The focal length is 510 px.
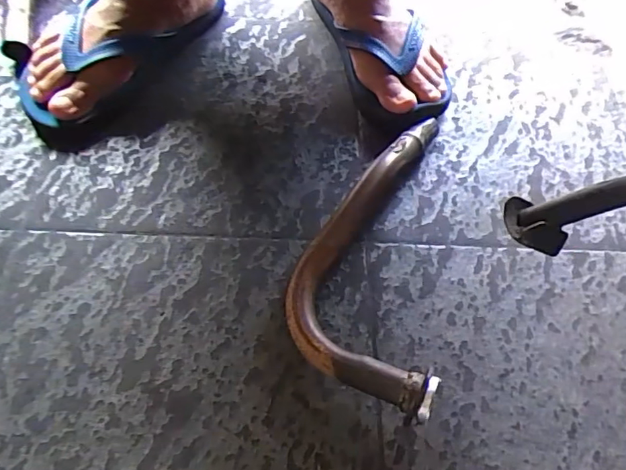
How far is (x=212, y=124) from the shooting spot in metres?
0.52

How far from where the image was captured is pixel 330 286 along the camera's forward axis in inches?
17.31

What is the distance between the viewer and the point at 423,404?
34.5cm

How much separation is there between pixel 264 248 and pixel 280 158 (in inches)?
3.88

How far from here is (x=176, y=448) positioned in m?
0.37

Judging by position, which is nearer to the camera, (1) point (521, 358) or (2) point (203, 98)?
(1) point (521, 358)

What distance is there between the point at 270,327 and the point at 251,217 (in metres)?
0.11

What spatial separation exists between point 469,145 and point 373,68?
0.13m

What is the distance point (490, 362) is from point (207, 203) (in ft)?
0.92

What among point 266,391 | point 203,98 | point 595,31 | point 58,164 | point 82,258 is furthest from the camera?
point 595,31

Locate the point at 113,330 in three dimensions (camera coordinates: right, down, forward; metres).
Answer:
(-0.157, 0.076, 0.406)

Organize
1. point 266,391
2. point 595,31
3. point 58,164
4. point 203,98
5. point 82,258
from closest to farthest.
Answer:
point 266,391
point 82,258
point 58,164
point 203,98
point 595,31

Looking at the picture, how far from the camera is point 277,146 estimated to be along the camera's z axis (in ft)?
1.66

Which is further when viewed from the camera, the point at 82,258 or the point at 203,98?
the point at 203,98

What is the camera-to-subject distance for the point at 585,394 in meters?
0.41

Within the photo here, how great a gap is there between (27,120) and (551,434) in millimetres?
544

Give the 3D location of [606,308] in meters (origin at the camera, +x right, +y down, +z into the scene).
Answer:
(0.256, 0.064, 0.448)

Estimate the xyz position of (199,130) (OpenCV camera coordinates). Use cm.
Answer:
(-11.3, -10.4, 51.1)

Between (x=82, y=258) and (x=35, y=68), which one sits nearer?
(x=82, y=258)

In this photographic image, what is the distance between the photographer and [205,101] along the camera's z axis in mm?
535

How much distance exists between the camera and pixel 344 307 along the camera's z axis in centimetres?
43.1

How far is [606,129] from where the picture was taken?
55.5 centimetres

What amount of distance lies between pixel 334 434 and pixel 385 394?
51 millimetres
